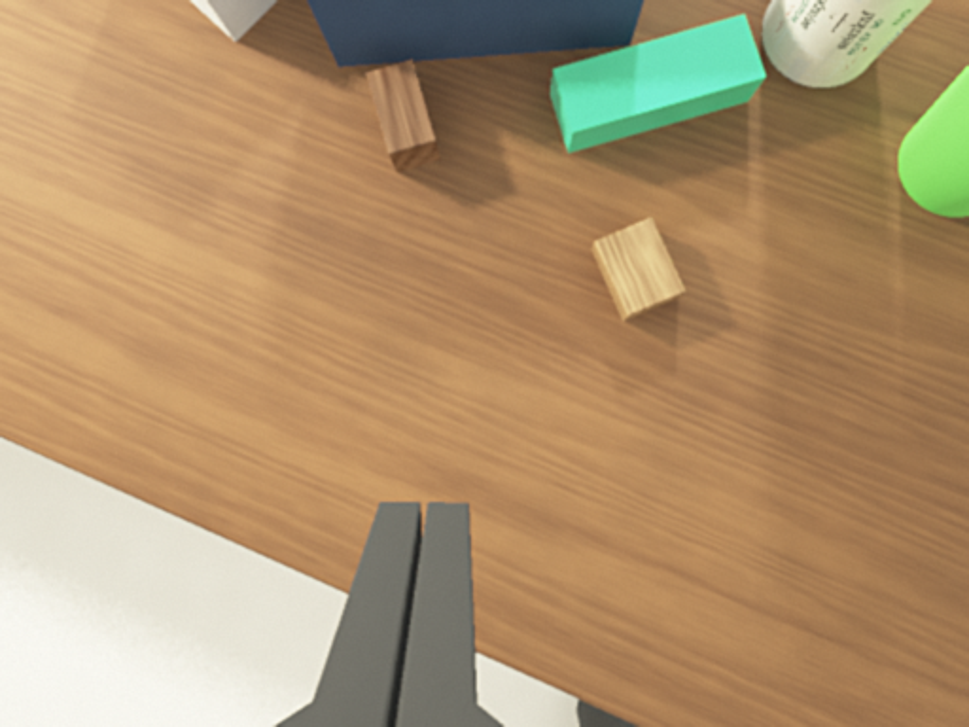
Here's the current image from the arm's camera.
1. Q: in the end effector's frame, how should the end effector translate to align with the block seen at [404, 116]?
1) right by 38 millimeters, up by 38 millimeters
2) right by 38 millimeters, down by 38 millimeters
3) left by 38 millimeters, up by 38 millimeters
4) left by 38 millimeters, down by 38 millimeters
3
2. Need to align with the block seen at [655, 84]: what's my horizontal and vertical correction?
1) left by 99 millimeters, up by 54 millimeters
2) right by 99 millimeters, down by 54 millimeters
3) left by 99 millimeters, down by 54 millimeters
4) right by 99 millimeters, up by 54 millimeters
4
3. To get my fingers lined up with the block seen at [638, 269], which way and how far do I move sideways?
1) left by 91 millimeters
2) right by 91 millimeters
2
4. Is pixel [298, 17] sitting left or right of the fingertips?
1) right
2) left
2
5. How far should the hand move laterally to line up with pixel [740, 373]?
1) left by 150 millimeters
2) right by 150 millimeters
2
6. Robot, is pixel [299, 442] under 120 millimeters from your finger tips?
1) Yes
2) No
2
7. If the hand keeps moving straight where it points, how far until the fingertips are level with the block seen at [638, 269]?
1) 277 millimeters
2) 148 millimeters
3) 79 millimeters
1
